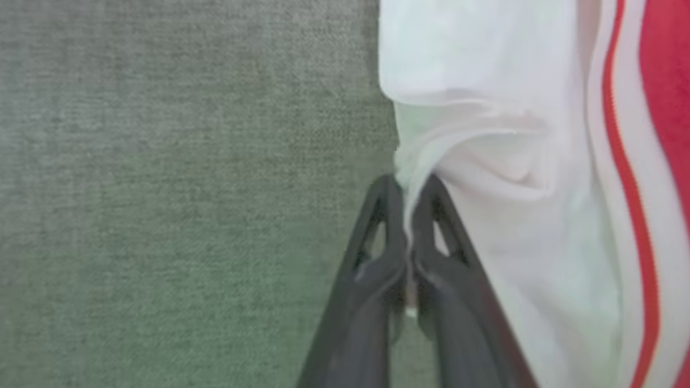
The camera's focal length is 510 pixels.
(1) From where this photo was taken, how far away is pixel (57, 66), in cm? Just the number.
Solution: 11.9
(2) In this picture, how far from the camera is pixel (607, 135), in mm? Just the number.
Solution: 120
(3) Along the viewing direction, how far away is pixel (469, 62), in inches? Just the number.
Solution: 4.6
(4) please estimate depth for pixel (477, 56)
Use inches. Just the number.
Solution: 4.6
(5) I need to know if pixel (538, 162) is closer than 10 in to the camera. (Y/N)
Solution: Y
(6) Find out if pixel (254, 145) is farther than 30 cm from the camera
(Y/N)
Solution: N
